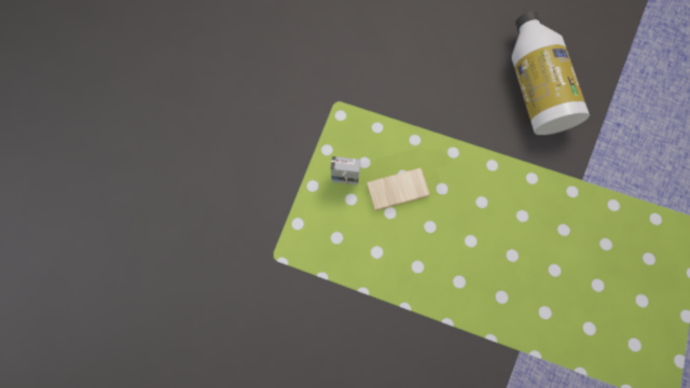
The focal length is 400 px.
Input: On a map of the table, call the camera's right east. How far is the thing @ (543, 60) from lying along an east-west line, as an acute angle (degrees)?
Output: 81
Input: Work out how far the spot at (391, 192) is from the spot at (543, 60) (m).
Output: 0.255
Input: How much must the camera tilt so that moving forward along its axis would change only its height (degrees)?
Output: 15
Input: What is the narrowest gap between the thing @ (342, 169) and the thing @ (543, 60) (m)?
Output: 0.235
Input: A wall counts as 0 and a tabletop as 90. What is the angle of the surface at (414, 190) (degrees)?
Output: 90
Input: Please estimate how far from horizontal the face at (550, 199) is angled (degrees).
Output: 0
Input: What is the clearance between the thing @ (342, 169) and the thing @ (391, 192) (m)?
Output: 0.011
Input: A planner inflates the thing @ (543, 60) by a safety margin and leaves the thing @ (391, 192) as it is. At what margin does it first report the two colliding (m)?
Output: 0.157
